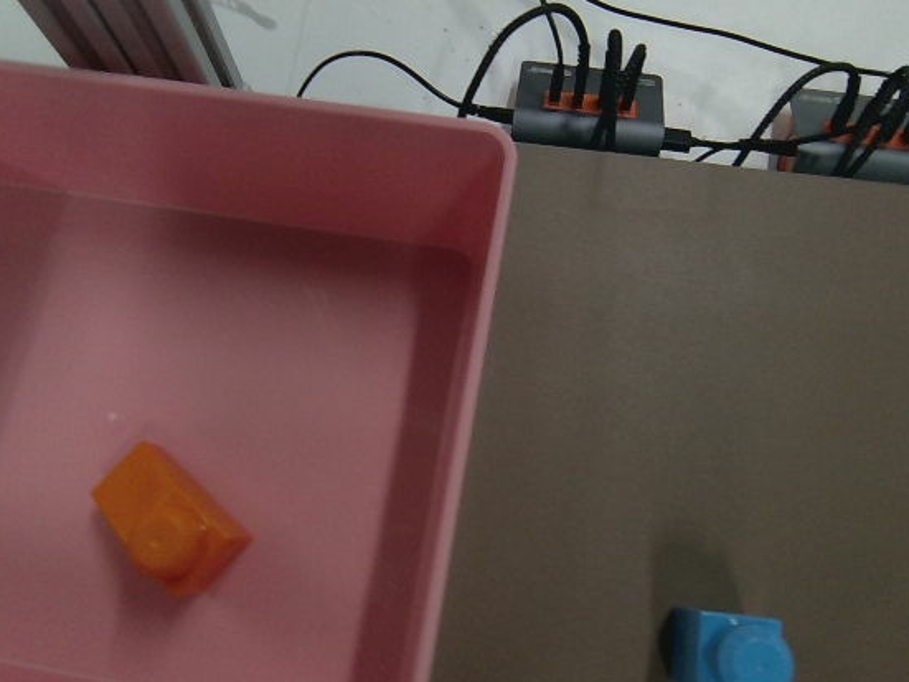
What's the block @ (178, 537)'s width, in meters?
0.04 m
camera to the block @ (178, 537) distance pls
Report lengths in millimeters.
303 mm
